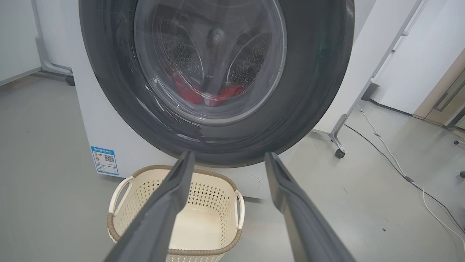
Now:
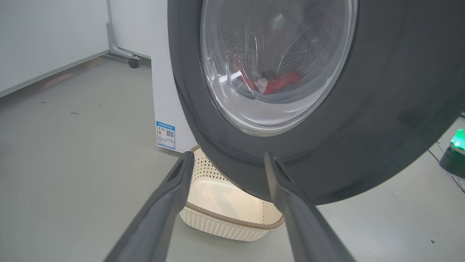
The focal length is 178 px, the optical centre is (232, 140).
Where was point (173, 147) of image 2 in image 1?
[116, 172]
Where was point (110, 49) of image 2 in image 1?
[42, 66]
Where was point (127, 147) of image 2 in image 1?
[60, 179]
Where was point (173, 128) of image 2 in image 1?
[111, 152]
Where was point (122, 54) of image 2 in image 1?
[57, 71]
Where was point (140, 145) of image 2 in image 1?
[76, 174]
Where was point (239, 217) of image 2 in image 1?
[196, 241]
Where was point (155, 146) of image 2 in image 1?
[94, 174]
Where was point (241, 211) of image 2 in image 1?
[198, 234]
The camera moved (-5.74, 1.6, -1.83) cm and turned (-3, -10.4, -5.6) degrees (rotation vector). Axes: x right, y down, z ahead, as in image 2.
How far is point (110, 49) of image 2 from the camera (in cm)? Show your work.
In image 1: (42, 66)
Lens distortion: too large to triangulate
Estimated depth ≈ 107.3 cm
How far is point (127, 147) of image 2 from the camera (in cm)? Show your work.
In image 1: (60, 179)
Lens distortion: too large to triangulate
Estimated depth ≈ 64.9 cm
